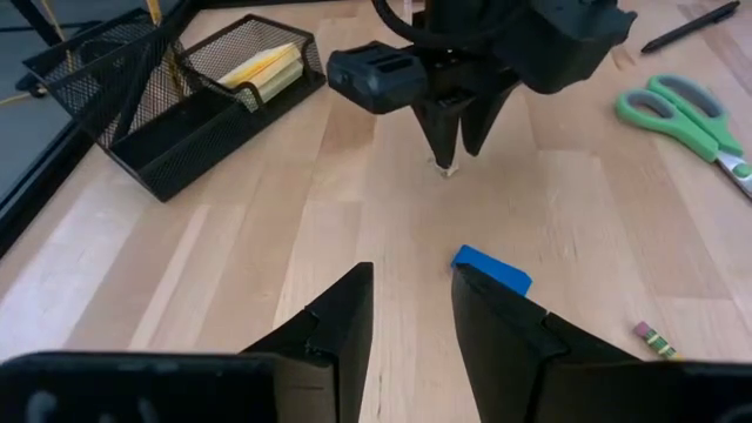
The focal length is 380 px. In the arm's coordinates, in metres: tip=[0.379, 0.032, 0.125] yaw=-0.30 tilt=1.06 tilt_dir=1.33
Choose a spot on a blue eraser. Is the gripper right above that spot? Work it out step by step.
Blue eraser: pixel (518, 277)
Where the gripper would land: (423, 405)
Offset right in the picture ≈ 0.067 m
Offset up in the picture ≈ 0.072 m
Picture right, in the arm's axes = (cos(yaw), sin(yaw)) = (cos(-0.30), sin(-0.30)) = (0.955, -0.296)
Picture up, in the arm's axes = (-sin(yaw), cos(yaw)) = (0.296, 0.955)
Move = offset right · picture right + offset up · picture up = 0.067 · (0.955, -0.296) + 0.072 · (0.296, 0.955) = (0.085, 0.049) m
Goal = tip + move = (0.379, 0.032) + (0.085, 0.049) = (0.464, 0.081) m
Distance to move = √(0.085² + 0.049²) = 0.098 m
Lined up (within 0.02 m)? 0.098 ≥ 0.02, so no
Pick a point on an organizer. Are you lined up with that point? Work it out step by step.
Organizer: pixel (134, 86)
Where the gripper would land: (423, 405)
Offset right in the picture ≈ -0.226 m
Offset up in the picture ≈ 0.238 m
Picture right, in the arm's axes = (cos(yaw), sin(yaw)) = (cos(-0.30), sin(-0.30)) = (0.955, -0.296)
Picture up, in the arm's axes = (-sin(yaw), cos(yaw)) = (0.296, 0.955)
Move = offset right · picture right + offset up · picture up = -0.226 · (0.955, -0.296) + 0.238 · (0.296, 0.955) = (-0.145, 0.294) m
Goal = tip + move = (0.379, 0.032) + (-0.145, 0.294) = (0.234, 0.326) m
Distance to move = √((-0.145)² + 0.294²) = 0.328 m
Lined up (within 0.02 m)? 0.328 ≥ 0.02, so no
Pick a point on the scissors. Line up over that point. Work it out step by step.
Scissors: pixel (690, 118)
Where the gripper would land: (423, 405)
Offset right in the picture ≈ 0.235 m
Offset up in the picture ≈ 0.206 m
Picture right, in the arm's axes = (cos(yaw), sin(yaw)) = (cos(-0.30), sin(-0.30)) = (0.955, -0.296)
Picture up, in the arm's axes = (-sin(yaw), cos(yaw)) = (0.296, 0.955)
Move = offset right · picture right + offset up · picture up = 0.235 · (0.955, -0.296) + 0.206 · (0.296, 0.955) = (0.285, 0.127) m
Goal = tip + move = (0.379, 0.032) + (0.285, 0.127) = (0.664, 0.159) m
Distance to move = √(0.285² + 0.127²) = 0.312 m
Already lined up (within 0.02 m)? 0.312 ≥ 0.02, so no
